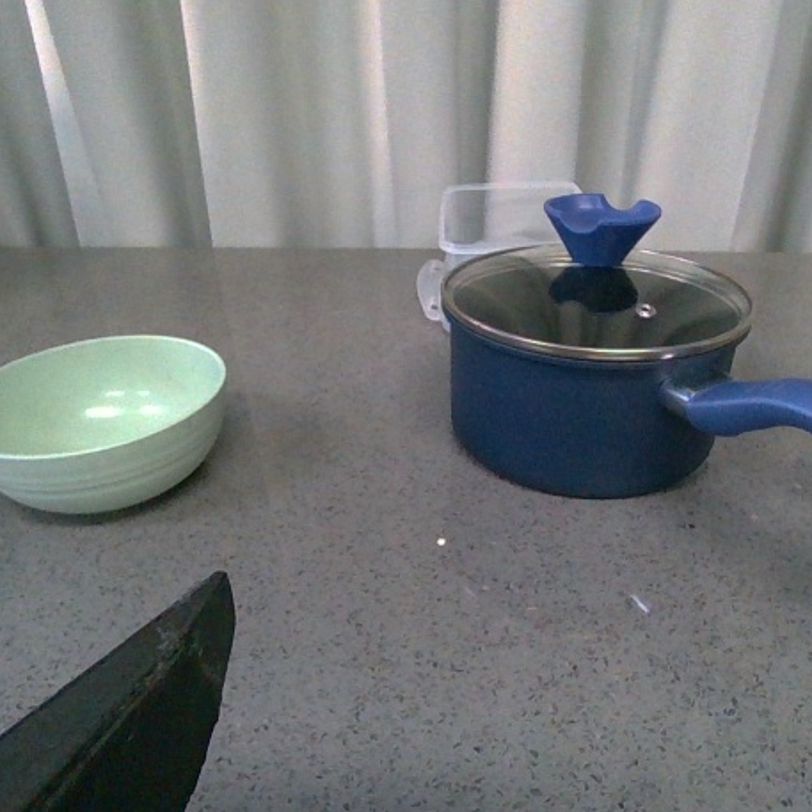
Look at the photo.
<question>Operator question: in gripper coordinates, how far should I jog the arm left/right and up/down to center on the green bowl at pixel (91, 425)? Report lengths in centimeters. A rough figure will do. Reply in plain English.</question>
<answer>In the end effector's frame, pointing the fingers straight at the green bowl at pixel (91, 425) calls for a shift of 22cm left and 14cm down.</answer>
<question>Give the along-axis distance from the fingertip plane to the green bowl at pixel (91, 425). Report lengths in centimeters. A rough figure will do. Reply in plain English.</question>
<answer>Moving straight along its axis, the tool tip reaches the level of the green bowl at pixel (91, 425) after 29cm.</answer>
